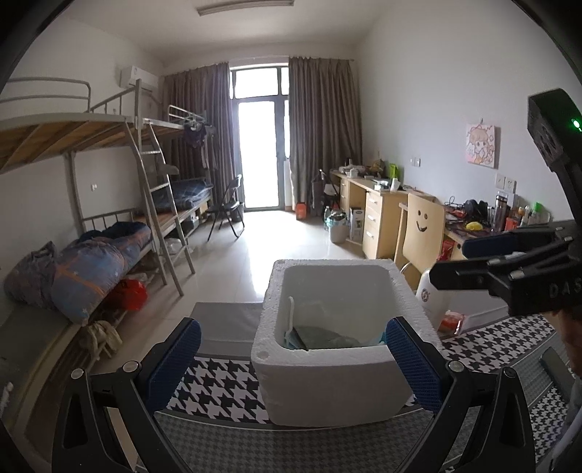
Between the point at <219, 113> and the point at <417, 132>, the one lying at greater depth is the point at <219, 113>.
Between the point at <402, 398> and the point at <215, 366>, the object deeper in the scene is the point at <215, 366>.
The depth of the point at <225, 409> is 25.4 cm.
